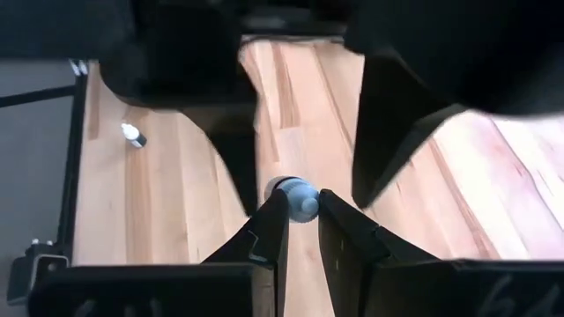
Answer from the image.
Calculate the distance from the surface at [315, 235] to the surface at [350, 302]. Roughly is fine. 283 mm
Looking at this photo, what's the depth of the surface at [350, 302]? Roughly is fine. 74 mm
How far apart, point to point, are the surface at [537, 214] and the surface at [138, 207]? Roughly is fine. 503 mm
